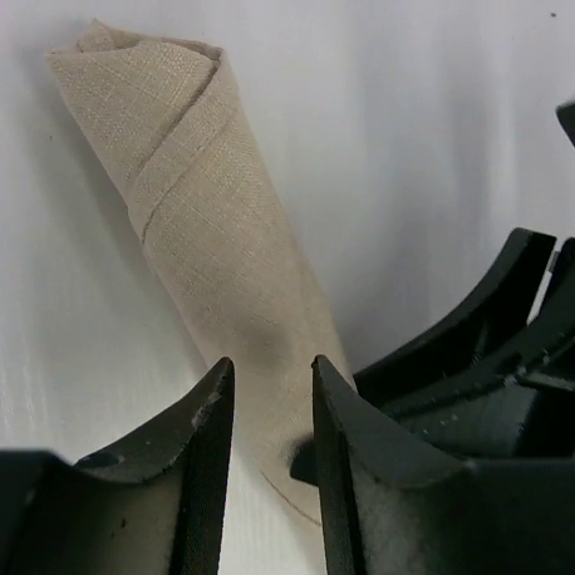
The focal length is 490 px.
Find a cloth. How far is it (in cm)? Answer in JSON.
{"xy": [155, 103], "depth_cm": 14.7}
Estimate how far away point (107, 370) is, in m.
0.166
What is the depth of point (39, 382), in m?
0.155
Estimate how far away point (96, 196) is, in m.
0.161
